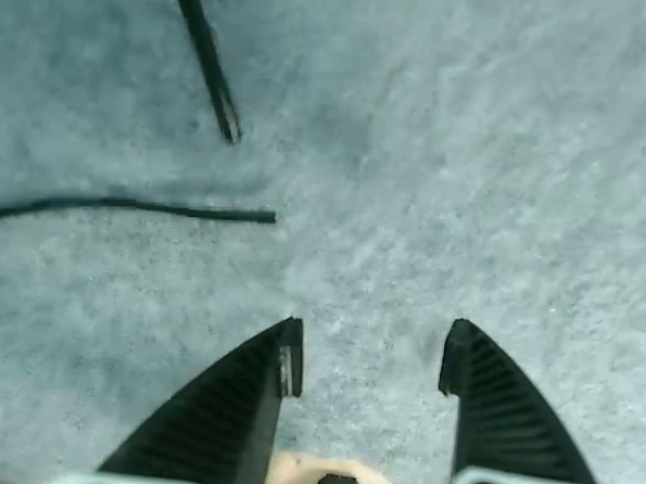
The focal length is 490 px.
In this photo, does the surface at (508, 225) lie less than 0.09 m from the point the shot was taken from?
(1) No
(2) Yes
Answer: (1) No
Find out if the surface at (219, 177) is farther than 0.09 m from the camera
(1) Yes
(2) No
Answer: (1) Yes
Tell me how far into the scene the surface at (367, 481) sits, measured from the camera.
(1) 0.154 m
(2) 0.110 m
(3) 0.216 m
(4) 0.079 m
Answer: (3) 0.216 m
